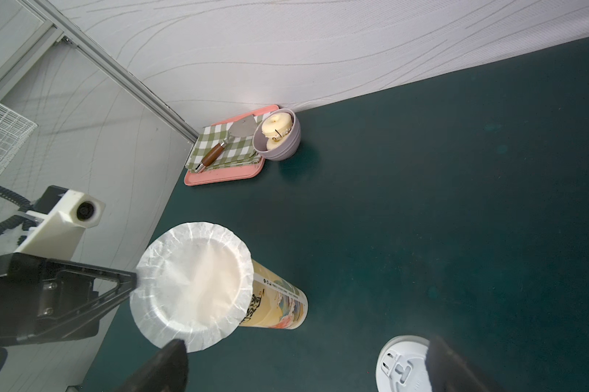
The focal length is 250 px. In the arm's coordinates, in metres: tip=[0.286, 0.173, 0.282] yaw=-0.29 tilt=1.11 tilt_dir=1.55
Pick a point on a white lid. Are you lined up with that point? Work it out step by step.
White lid: at (403, 384)
Spot straight below the gripper: (404, 380)
Error right in the image: about -0.002 m
Error up in the image: about -0.003 m
Image right, in the arm's axes = (cos(yaw), sin(yaw)) = (cos(-0.29), sin(-0.29)) = (0.958, -0.286)
Image up, in the arm's axes = (-sin(yaw), cos(yaw)) = (0.286, 0.958)
Move = error right * image right + error up * image up = -0.002 * (0.958, -0.286) + (-0.003) * (0.286, 0.958) = (-0.003, -0.002) m
Target = tip + move = (0.286, 0.173) + (-0.003, -0.002) = (0.283, 0.171) m
Length of the move = sqrt((-0.003)^2 + (-0.002)^2) = 0.004 m
Lined up (within 0.02 m)? 0.004 < 0.02, so yes
